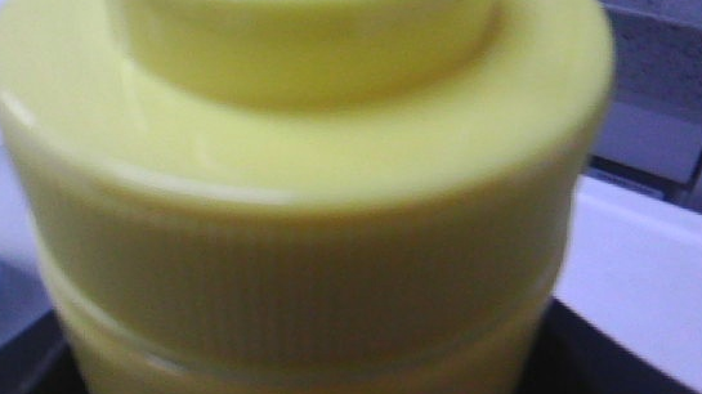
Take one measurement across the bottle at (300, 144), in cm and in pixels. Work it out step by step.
Real span ≈ 5.2 cm
Edges: (8, 144), (589, 144)
Apparent span = 589 − 8 = 581 px
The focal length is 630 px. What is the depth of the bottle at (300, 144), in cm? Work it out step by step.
Depth = focal length × real span ÷ apparent span = 630 × 5.2 ÷ 581 = 5.6 cm
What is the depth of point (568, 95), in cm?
5.7
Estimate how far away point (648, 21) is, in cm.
28.3
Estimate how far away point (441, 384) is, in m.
0.064
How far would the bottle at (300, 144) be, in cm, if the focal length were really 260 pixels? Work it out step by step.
Depth = focal length × real span ÷ apparent span = 260 × 5.2 ÷ 581 = 2.3 cm
